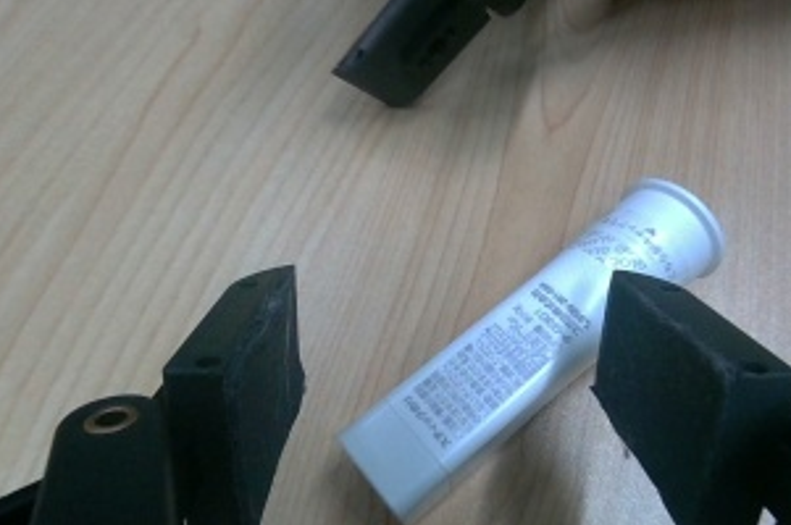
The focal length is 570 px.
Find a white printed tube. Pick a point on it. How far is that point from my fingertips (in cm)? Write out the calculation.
Where the fingertips would meet: at (448, 332), depth: about 11.4 cm
White printed tube: at (474, 392), depth: about 10.8 cm
Forward = object depth - fingertip depth = 10.8 - 11.4 = -0.6 cm
Right of the fingertips: about 0.4 cm
Down from the fingertips: about 1.1 cm
Straight-line distance = sqrt(forward^2 + right^2 + down^2) = sqrt((-0.6)^2 + 0.4^2 + 1.1^2) = 1.3 cm
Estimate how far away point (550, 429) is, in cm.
12.4
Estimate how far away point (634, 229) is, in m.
0.120
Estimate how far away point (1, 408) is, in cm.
13.5
